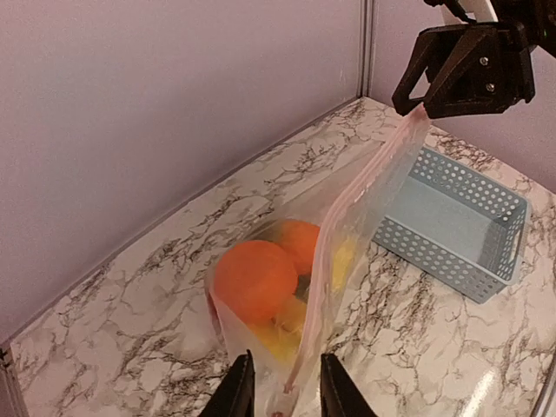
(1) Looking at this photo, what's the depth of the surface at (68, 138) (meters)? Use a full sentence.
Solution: The camera is separated from the surface at (68, 138) by 0.36 m.
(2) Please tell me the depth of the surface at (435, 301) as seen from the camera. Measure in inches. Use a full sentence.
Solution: The distance from the camera to the surface at (435, 301) is 15 in.
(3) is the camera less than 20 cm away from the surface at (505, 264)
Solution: No.
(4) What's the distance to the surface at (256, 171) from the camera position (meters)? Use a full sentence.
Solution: Looking through the camera, the surface at (256, 171) is about 0.62 m away.
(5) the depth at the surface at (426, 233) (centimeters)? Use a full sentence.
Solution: Seen from the camera, the surface at (426, 233) lies at a depth of 48 cm.
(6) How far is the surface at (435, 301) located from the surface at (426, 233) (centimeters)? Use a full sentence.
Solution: The distance of the surface at (435, 301) from the surface at (426, 233) is about 13 cm.
